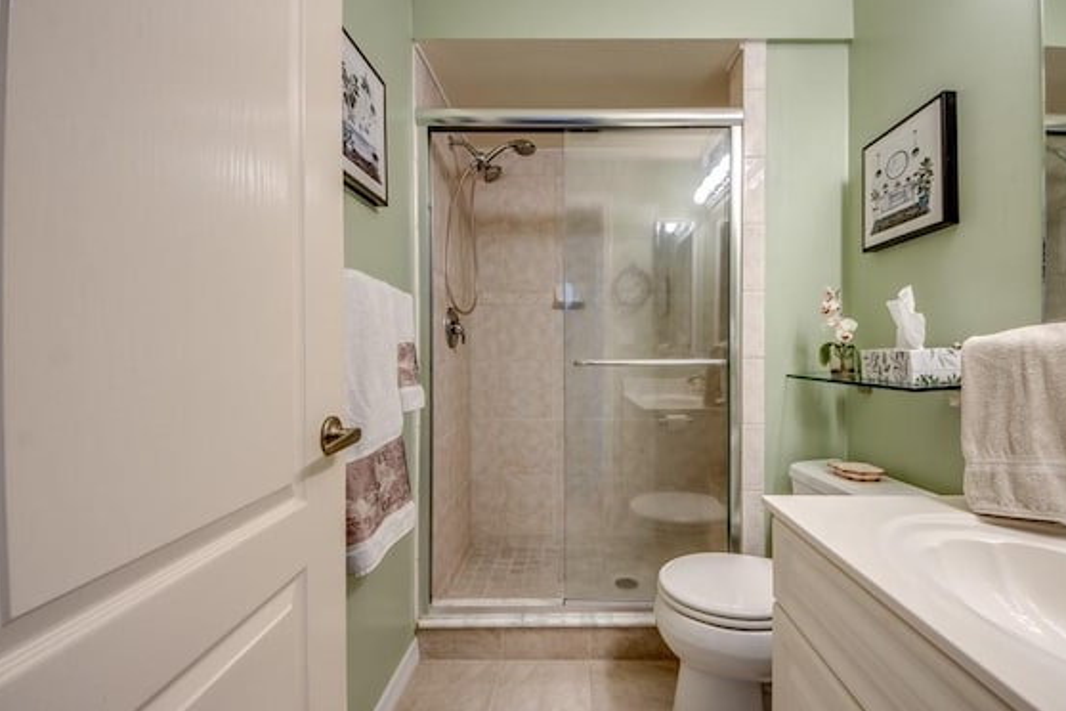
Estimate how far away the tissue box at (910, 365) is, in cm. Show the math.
Endpoints: (859, 368), (961, 366)
Real size ≈ 24.3 cm
Size in the image = √((961 - 859)² + (368 - 366)²) = 102 px
Focal length ≈ 450 px
Distance from the camera = focal length · real size / size in the image = 450 · 24.3 / 102 = 107.2 cm
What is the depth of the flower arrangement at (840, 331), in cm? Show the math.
Endpoints: (838, 290), (838, 375)
Real size ≈ 26.8 cm
Size in the image = 375 - 290 = 85 px
Distance from the camera = focal length · real size / size in the image = 450 · 26.8 / 85 = 141.9 cm
